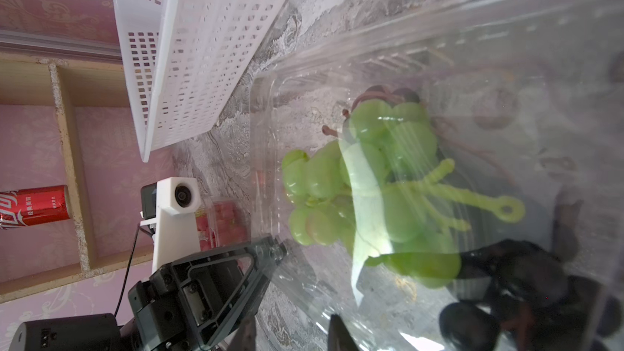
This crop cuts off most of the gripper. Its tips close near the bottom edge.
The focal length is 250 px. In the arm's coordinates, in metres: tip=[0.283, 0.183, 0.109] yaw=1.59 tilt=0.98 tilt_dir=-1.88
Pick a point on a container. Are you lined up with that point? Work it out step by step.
Container: pixel (538, 85)
Spot straight below the gripper: (424, 258)
Gap right in the picture ~ 0.039 m
Gap up in the picture ~ 0.087 m
Picture right, in the arm's axes = (cos(yaw), sin(yaw)) = (cos(1.59), sin(1.59)) = (-0.019, 1.000)
Picture up, in the arm's axes = (-sin(yaw), cos(yaw)) = (-1.000, -0.019)
Move = gap right * picture right + gap up * picture up = 0.039 * (-0.019, 1.000) + 0.087 * (-1.000, -0.019) = (-0.088, 0.037) m
Goal = tip + move = (0.283, 0.183) + (-0.088, 0.037) = (0.195, 0.220) m
Length of the move = sqrt((-0.088)**2 + 0.037**2) = 0.095 m
Lined up (within 0.02 m)? 0.095 >= 0.02, so no
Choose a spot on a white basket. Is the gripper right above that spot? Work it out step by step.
White basket: pixel (195, 19)
Spot straight below the gripper: (424, 258)
Gap right in the picture ~ -0.122 m
Gap up in the picture ~ 0.139 m
Picture right, in the arm's axes = (cos(yaw), sin(yaw)) = (cos(1.59), sin(1.59)) = (-0.019, 1.000)
Picture up, in the arm's axes = (-sin(yaw), cos(yaw)) = (-1.000, -0.019)
Move = gap right * picture right + gap up * picture up = -0.122 * (-0.019, 1.000) + 0.139 * (-1.000, -0.019) = (-0.137, -0.125) m
Goal = tip + move = (0.283, 0.183) + (-0.137, -0.125) = (0.146, 0.058) m
Length of the move = sqrt((-0.137)**2 + (-0.125)**2) = 0.185 m
Lined up (within 0.02 m)? 0.185 >= 0.02, so no
